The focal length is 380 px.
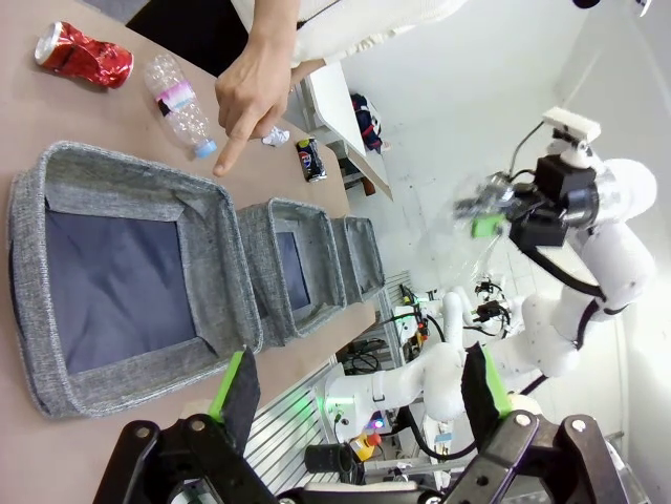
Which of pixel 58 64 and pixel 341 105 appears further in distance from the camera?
pixel 341 105

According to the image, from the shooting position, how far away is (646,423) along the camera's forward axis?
2.561 metres

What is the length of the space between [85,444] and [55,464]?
0.042 meters

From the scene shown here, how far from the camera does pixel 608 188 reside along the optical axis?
39.0 cm

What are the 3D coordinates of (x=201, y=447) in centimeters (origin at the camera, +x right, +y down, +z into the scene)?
(-3.6, 5.0, 8.7)

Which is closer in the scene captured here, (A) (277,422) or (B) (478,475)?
(B) (478,475)

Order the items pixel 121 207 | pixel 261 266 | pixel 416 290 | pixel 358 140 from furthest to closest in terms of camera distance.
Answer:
pixel 416 290 > pixel 358 140 > pixel 261 266 > pixel 121 207

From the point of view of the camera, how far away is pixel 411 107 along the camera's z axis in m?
3.404

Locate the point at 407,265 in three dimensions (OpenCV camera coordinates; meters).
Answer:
(0.677, 0.077, 3.773)

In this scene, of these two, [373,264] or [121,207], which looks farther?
[373,264]

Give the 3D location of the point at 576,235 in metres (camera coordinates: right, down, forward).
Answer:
(0.340, -0.031, 0.475)

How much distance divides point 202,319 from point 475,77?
10.557 feet

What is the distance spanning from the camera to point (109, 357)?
326 millimetres

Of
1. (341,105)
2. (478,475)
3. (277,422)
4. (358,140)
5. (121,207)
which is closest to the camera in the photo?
(478,475)

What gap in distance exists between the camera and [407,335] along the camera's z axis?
6.800ft

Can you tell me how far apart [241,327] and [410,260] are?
133.46 inches

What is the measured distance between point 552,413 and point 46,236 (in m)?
4.297

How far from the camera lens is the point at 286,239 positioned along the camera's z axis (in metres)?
0.772

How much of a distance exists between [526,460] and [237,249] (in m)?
0.441

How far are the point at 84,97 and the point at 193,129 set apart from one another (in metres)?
0.180

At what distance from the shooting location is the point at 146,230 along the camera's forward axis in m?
0.419

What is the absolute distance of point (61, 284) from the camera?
292 mm

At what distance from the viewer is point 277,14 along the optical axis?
370 mm
